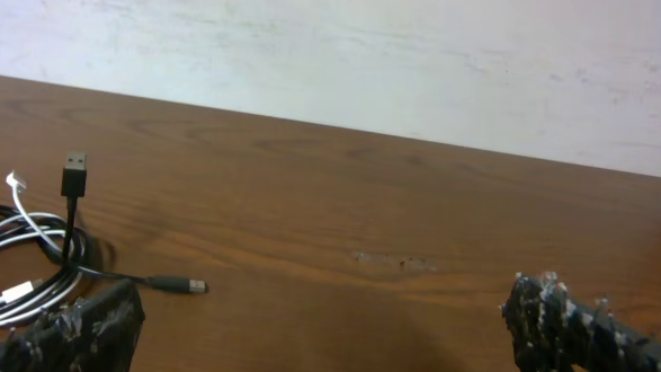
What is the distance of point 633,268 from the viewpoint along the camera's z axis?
1.279 ft

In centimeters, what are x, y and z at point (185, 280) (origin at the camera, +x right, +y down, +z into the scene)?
(-12.1, 7.8, 30.0)

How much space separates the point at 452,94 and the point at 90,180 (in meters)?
0.51

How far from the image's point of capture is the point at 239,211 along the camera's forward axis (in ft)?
1.28

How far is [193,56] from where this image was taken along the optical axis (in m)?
0.58

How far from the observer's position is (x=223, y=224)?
368 millimetres

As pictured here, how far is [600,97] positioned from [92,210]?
27.42 inches

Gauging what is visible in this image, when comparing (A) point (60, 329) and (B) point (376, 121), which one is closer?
(A) point (60, 329)

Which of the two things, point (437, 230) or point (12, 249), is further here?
point (437, 230)

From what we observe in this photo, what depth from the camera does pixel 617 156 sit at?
0.60 meters

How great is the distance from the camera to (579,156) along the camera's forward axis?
0.61m

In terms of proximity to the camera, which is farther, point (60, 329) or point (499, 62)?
point (499, 62)

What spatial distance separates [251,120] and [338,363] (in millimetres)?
427

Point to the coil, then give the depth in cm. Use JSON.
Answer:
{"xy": [16, 269], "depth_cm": 28.8}

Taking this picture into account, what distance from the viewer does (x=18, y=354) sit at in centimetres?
5.9

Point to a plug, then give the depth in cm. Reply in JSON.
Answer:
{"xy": [176, 284], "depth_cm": 29.5}

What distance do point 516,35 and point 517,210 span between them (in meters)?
0.26

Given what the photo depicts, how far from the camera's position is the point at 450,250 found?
0.38 meters

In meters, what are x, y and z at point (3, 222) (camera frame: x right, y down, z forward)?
(-0.284, 0.032, 0.304)
